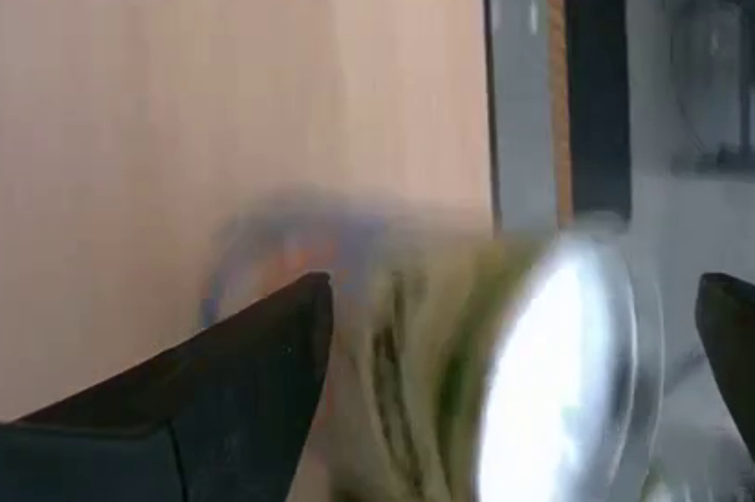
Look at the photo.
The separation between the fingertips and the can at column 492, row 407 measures 2.1 cm.
